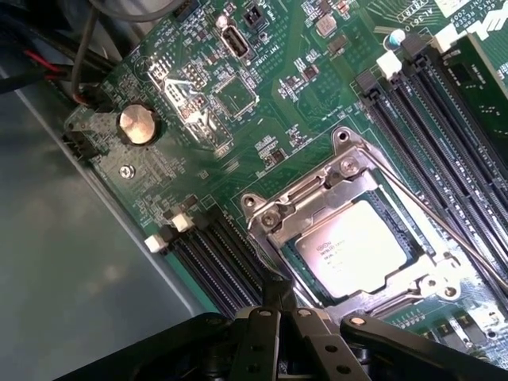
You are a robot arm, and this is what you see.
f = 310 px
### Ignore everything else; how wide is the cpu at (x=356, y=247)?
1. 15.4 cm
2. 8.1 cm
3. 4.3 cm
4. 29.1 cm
3. 4.3 cm

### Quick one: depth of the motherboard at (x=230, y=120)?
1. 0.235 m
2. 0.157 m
2. 0.157 m

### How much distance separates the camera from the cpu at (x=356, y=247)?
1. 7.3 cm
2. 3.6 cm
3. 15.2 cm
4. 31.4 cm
3. 15.2 cm

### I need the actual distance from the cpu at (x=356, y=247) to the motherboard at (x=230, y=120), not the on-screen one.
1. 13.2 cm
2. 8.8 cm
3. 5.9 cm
2. 8.8 cm

